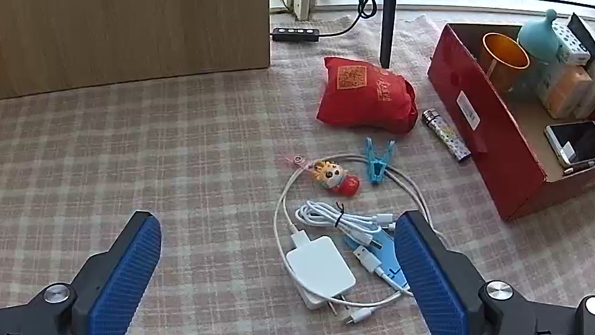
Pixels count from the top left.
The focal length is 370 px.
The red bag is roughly 107 mm across.
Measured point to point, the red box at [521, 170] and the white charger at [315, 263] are 230 mm apart.
